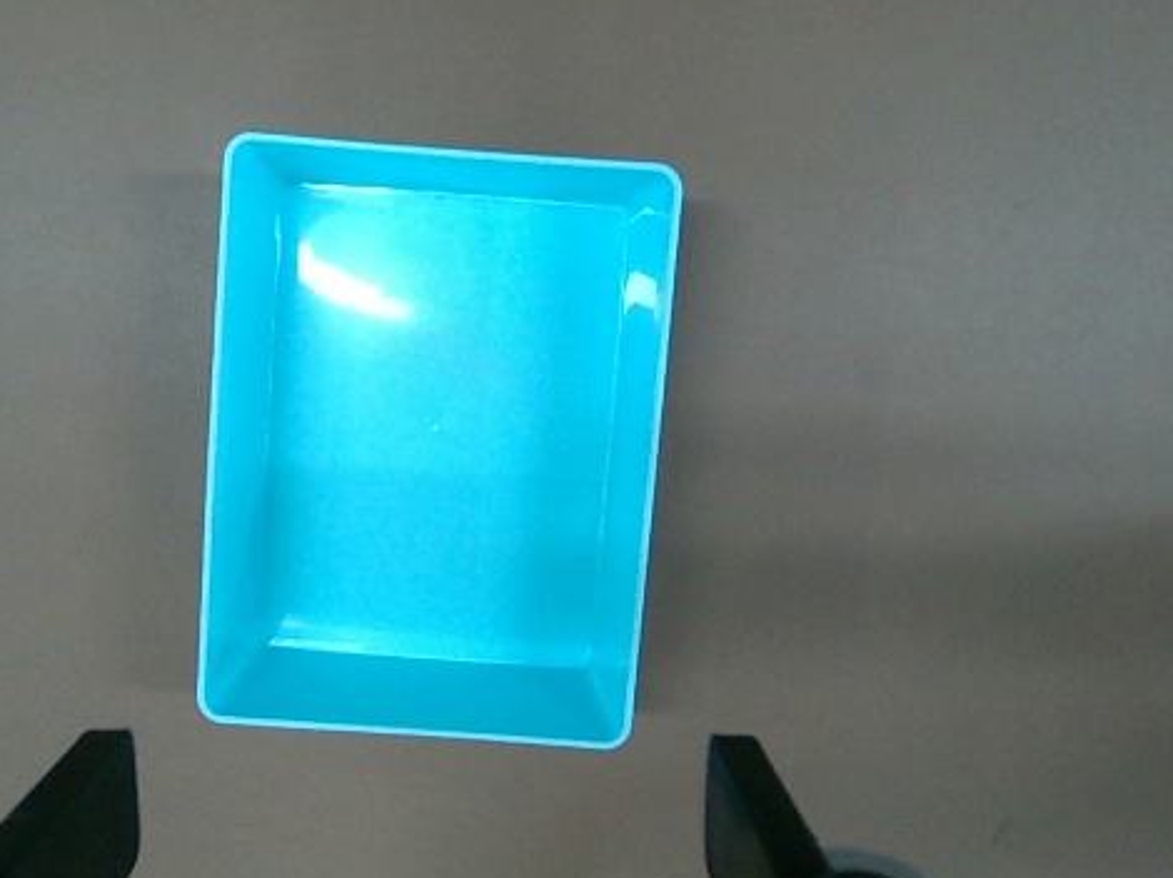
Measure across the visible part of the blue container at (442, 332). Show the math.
Real size ≈ 32.6 cm
Edges: (410, 733), (455, 151)
Apparent size = √((455 − 410)² + (733 − 151)²) = 584 px
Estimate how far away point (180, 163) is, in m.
0.600
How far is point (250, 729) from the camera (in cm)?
63.3
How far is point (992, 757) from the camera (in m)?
0.639
